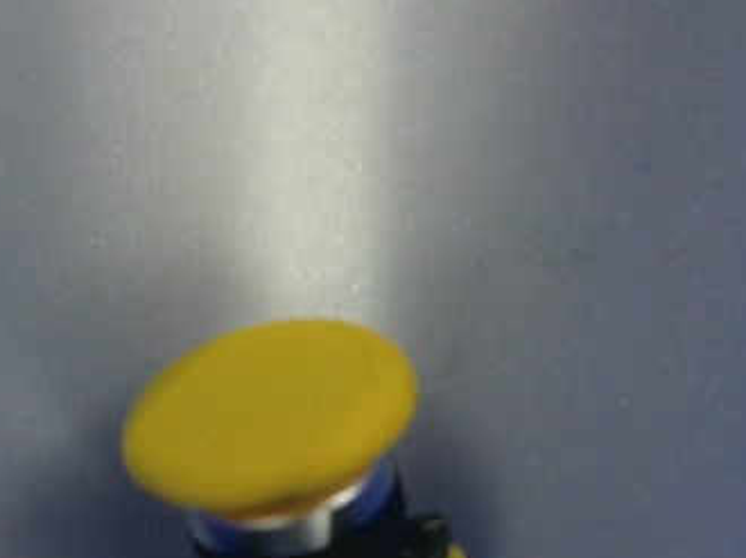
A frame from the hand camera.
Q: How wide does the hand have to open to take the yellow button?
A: Around 4.2 cm
